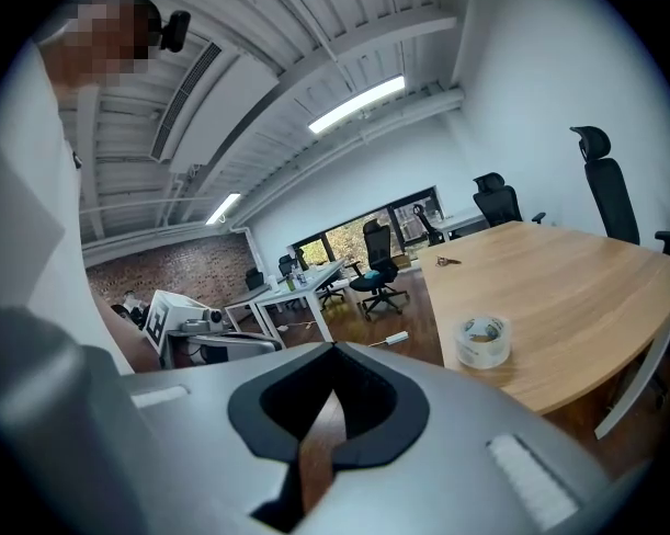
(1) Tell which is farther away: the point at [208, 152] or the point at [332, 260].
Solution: The point at [332, 260].
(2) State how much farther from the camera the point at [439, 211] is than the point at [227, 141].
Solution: About 1.13 m.
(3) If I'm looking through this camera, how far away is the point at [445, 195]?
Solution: About 2.41 m.
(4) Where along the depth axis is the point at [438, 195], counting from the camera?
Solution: About 2.52 m.
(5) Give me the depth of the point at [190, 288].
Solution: About 2.91 m.
